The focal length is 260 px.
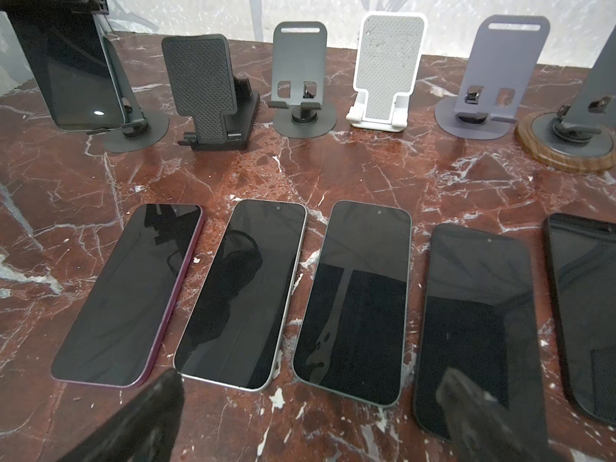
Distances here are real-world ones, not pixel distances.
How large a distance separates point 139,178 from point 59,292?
0.130 m

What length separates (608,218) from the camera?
0.751 feet

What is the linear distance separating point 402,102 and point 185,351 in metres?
0.312

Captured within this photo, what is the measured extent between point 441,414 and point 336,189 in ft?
0.621

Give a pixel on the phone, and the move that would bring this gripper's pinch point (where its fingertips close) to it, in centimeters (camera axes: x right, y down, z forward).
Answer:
[72,76], offset (-23.9, -19.9, 17.3)

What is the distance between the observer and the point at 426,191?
259 millimetres

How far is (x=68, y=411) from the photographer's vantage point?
0.172 m

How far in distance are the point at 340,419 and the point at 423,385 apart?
0.056 meters

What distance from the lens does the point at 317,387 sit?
0.171 metres

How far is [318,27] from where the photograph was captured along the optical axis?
0.271 metres

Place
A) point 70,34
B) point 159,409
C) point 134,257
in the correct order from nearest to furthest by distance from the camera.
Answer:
point 159,409 → point 134,257 → point 70,34

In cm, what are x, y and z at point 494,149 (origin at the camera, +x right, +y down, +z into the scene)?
(20.5, -8.3, 28.6)

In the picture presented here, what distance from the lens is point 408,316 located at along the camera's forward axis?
0.194 meters

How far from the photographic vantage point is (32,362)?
0.628ft

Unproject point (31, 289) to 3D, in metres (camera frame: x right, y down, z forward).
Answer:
(-0.239, 0.047, 0.225)

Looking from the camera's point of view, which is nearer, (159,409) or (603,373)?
(159,409)

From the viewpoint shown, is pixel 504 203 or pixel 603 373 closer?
pixel 603 373

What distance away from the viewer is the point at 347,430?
0.516 feet
